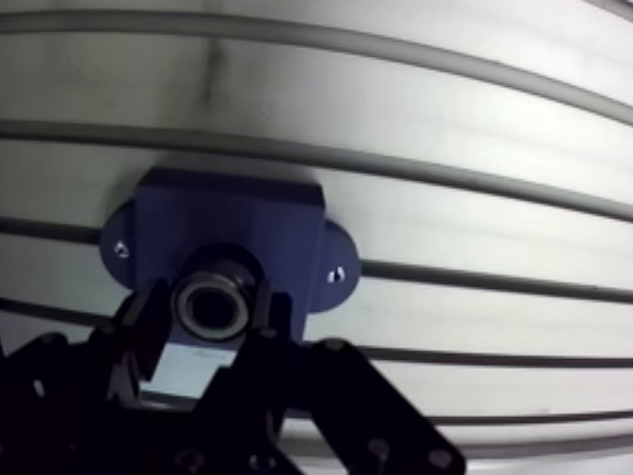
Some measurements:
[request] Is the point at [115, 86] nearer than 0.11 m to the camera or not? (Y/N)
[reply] N
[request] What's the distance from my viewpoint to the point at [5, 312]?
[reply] About 0.230 m
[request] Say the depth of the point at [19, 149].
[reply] About 0.192 m
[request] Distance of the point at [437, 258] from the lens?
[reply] About 0.226 m
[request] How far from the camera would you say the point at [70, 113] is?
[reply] About 0.187 m
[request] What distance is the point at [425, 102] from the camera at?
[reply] About 0.194 m
